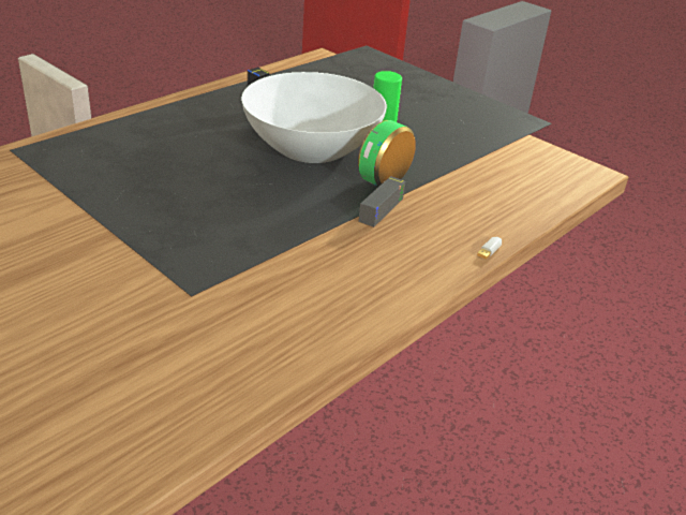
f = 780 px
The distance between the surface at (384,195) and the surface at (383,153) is 5.6 cm.
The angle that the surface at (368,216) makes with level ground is 90 degrees.
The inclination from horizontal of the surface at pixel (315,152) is 51 degrees.
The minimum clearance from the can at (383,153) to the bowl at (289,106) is 1.7 cm.
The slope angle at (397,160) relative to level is 90 degrees.
